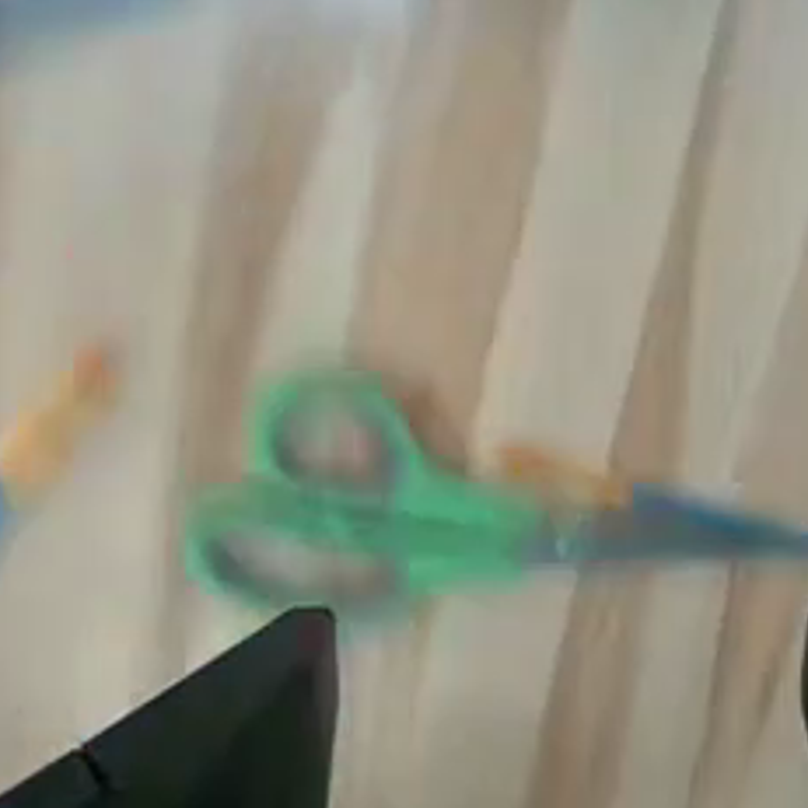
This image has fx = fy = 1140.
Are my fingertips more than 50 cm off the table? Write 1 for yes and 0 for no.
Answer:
0
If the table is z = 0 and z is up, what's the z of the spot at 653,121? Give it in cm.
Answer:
0.0
